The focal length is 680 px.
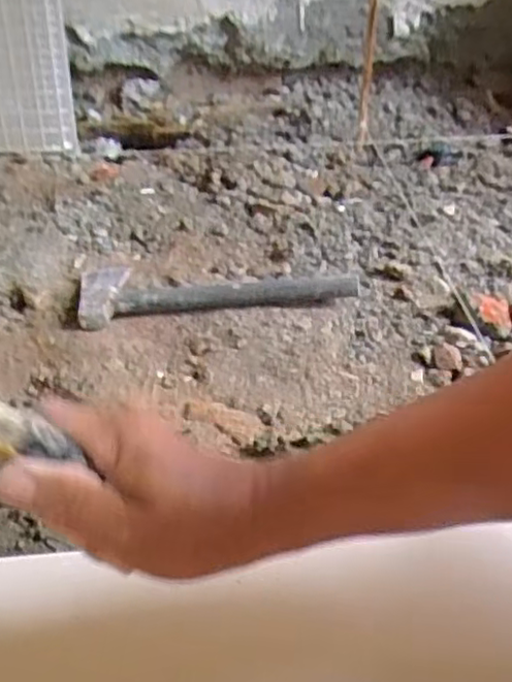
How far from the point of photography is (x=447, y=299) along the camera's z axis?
707 mm

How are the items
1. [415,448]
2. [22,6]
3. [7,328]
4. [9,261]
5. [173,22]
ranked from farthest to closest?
1. [173,22]
2. [22,6]
3. [9,261]
4. [7,328]
5. [415,448]

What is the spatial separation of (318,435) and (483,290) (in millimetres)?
270

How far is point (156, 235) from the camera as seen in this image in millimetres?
805

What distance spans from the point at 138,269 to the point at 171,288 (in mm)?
67

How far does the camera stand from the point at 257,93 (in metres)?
1.031

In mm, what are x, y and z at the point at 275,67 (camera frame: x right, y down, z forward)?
(27, -403, 1025)

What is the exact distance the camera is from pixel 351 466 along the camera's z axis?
295 millimetres

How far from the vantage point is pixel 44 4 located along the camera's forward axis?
85.3 centimetres

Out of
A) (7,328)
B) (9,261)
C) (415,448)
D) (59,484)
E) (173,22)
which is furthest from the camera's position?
(173,22)

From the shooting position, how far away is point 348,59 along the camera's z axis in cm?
103.2

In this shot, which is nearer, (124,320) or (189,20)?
(124,320)

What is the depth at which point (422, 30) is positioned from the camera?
1005 millimetres

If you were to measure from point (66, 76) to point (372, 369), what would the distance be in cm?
59.3

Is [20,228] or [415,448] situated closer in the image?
[415,448]

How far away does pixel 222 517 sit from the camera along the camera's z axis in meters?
0.284

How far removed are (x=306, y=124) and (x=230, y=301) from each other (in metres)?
0.427

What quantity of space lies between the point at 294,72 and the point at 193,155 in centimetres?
23.2

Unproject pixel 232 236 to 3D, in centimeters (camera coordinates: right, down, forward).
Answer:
(-2.8, -12.1, 79.6)

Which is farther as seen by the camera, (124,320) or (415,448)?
(124,320)

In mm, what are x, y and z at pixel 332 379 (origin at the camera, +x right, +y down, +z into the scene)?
(70, 35, 625)

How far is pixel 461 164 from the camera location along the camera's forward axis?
91.5 centimetres

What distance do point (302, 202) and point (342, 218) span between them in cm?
5.2
